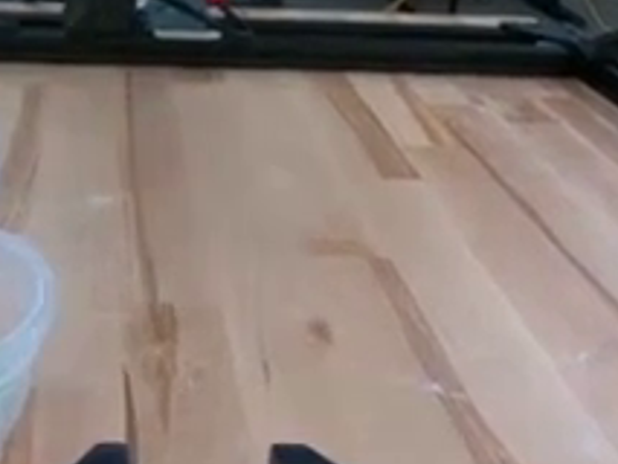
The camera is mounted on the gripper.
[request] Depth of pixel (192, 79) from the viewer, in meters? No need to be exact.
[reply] 0.68m from the camera.
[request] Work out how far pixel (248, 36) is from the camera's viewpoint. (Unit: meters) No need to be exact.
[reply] 0.72m from the camera.
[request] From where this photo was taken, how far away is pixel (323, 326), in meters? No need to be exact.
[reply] I'd say 0.40m.
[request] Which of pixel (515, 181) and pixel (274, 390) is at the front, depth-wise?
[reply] Pixel (274, 390) is in front.
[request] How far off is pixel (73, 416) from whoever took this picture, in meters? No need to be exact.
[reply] 0.32m or so.
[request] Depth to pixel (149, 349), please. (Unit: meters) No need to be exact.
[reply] I'd estimate 0.37m.
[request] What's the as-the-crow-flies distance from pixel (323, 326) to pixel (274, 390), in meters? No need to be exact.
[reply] The distance is about 0.05m.
